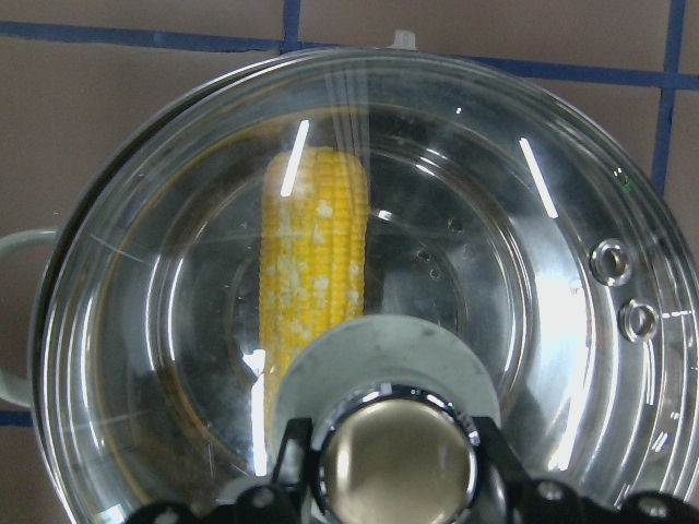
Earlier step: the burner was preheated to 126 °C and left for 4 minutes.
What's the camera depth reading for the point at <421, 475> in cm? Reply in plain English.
Approximately 12.5 centimetres.
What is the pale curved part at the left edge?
It is a handle of the pot.
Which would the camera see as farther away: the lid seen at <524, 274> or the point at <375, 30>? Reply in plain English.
Farther: the point at <375, 30>
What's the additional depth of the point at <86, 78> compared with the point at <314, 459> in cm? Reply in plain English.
Approximately 17.2 centimetres.
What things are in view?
Pot, glass lid, corn cob, blue tape, gripper
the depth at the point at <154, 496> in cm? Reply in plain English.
It's about 20.3 centimetres away.
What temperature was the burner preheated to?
126 °C
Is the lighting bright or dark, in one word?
Bright
